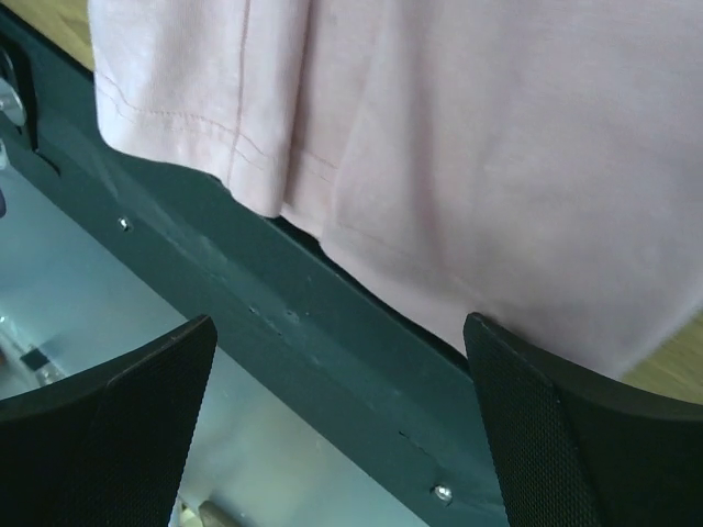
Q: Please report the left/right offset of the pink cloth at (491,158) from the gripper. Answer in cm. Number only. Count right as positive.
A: 4.6
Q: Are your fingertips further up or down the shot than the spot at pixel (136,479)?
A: up
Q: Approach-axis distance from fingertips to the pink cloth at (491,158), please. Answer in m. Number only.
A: 0.024
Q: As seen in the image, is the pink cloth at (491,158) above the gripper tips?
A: yes
